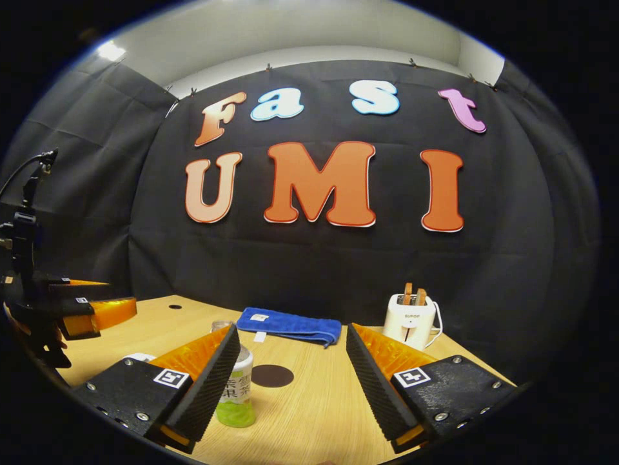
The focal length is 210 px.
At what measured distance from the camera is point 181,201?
78.9cm

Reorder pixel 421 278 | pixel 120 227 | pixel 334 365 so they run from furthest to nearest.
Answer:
pixel 120 227 > pixel 421 278 > pixel 334 365

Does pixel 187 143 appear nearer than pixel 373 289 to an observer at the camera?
No

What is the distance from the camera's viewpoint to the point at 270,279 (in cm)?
68.3

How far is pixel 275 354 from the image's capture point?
1.372 feet

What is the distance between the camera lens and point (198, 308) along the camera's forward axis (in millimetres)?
672

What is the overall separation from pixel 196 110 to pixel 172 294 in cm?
114.7

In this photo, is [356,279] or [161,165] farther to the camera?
[161,165]

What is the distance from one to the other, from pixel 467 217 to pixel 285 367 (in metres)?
0.715

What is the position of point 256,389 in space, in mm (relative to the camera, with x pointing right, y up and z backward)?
(-88, -327, -271)

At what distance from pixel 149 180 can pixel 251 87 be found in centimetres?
79.0

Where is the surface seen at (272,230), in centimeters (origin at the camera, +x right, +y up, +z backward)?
(-12.3, 0.9, -68.7)

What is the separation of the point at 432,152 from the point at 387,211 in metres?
0.305

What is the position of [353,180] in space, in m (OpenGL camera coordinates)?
(0.140, 0.186, -0.634)

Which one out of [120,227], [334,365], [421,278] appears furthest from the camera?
[120,227]

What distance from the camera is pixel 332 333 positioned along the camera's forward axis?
50.8cm

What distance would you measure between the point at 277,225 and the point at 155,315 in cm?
57.1

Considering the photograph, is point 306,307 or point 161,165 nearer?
point 306,307

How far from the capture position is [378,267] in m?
0.613

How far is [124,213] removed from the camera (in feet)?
2.462

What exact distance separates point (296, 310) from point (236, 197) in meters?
0.506

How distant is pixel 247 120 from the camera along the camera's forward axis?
77.1 cm

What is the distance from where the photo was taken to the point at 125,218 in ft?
2.477
